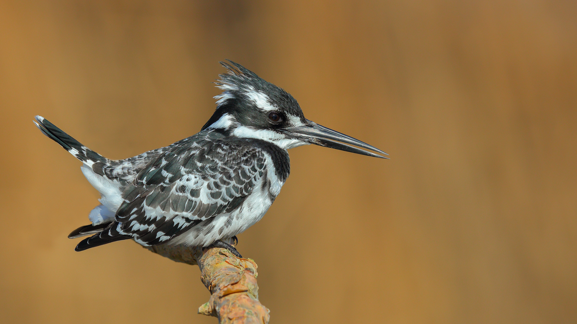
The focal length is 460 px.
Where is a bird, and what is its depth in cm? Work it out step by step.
Pixel: (201, 169)
Opposite edges: (68, 236), (360, 140)
Size in the image = sqrt((360 - 68)**2 + (236 - 140)**2) = 307 px
Physical size ~ 20.0 cm
Depth = focal length * physical size / size in the image = 460 * 20.0 / 307 = 30.0 cm
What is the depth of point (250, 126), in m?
0.315
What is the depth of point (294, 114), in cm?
31.6
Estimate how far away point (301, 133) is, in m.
0.321
